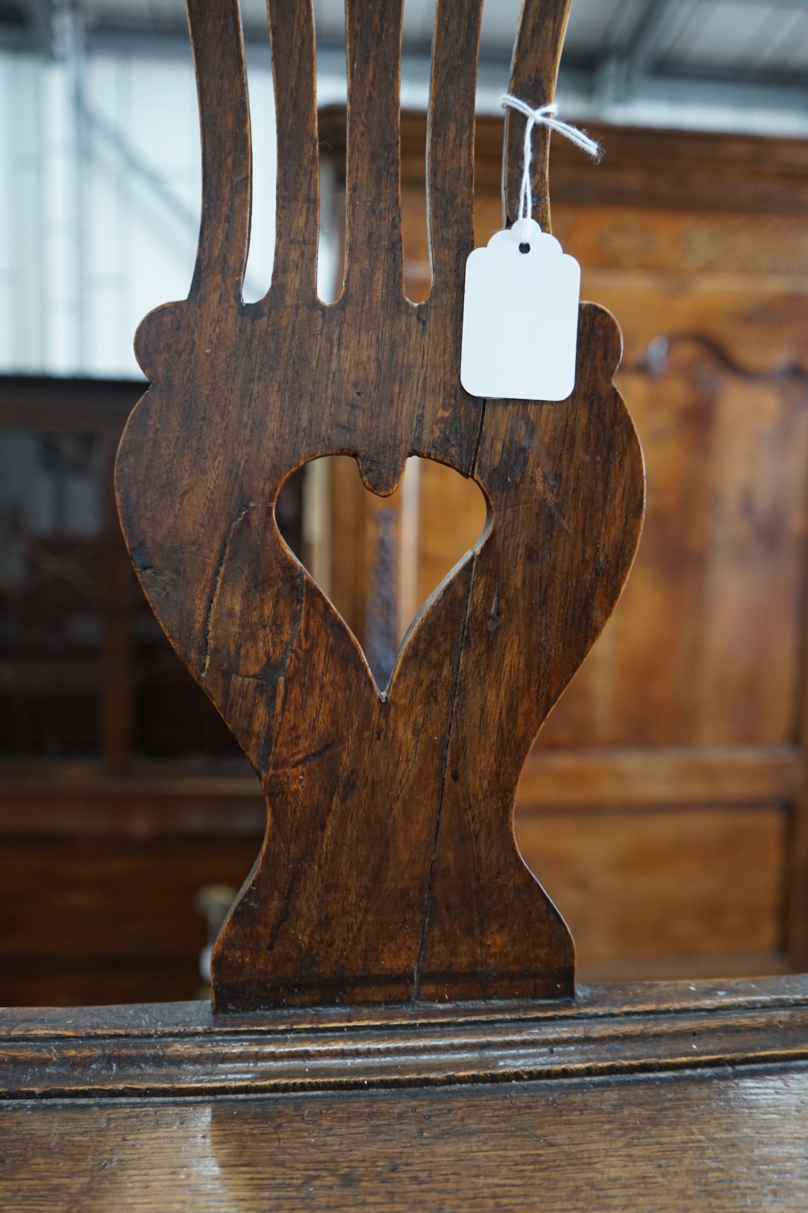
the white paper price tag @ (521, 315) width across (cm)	4.3
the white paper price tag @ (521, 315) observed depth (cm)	45.5
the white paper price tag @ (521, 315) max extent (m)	0.068
